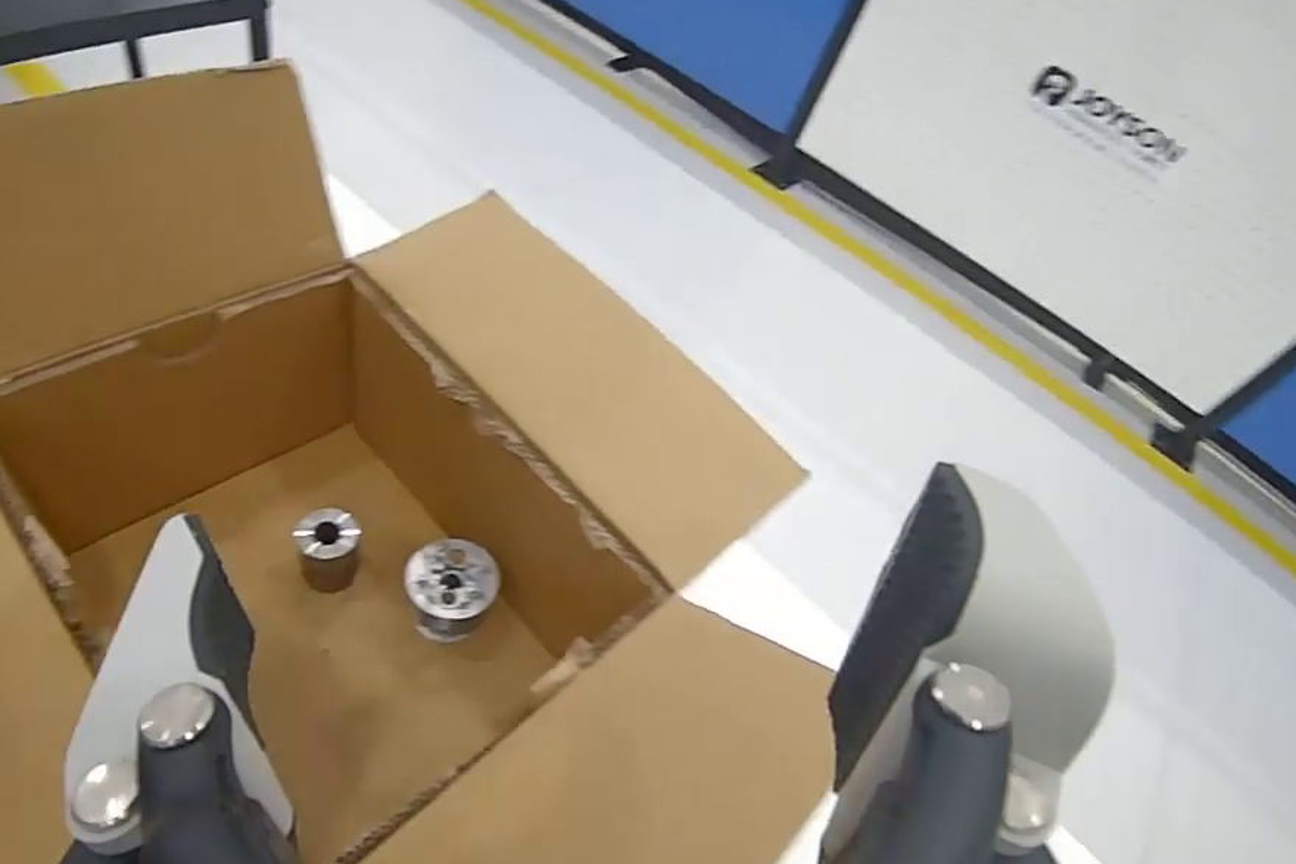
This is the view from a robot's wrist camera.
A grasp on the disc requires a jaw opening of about 6.0 cm.
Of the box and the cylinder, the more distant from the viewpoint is the cylinder.
